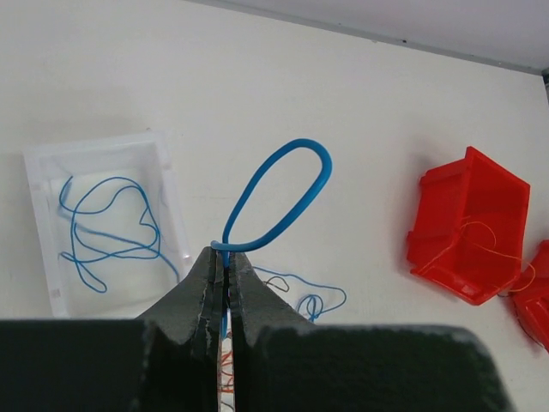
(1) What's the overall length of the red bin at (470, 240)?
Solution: 18.7 centimeters
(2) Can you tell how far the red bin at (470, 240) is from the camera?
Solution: 54.4 centimeters
